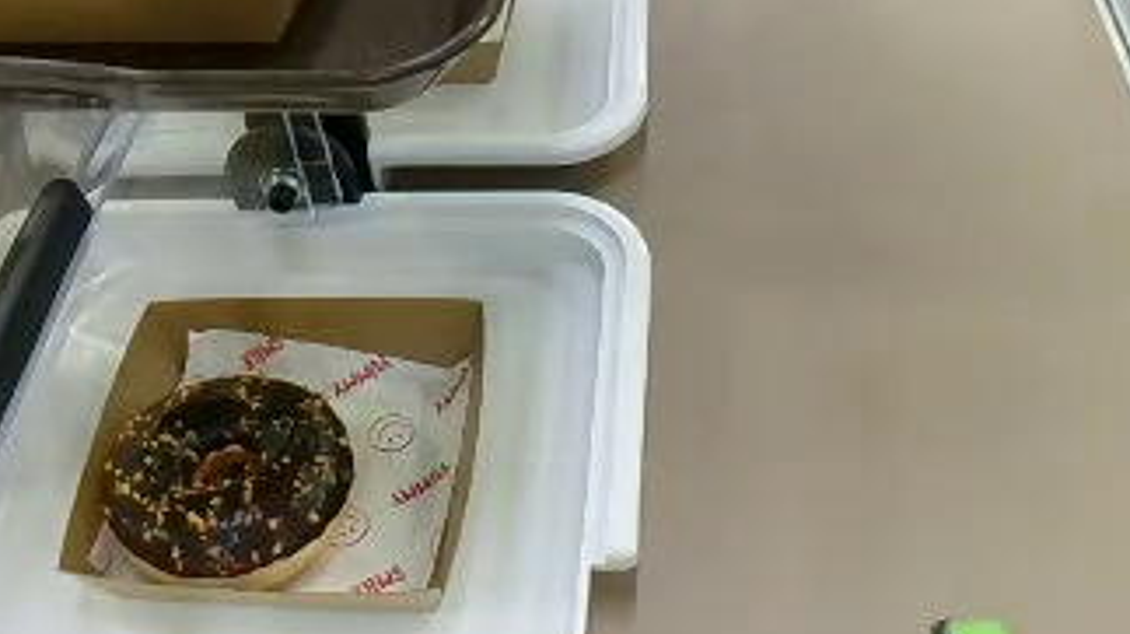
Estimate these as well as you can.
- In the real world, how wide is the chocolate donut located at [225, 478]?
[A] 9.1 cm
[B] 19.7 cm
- [A]
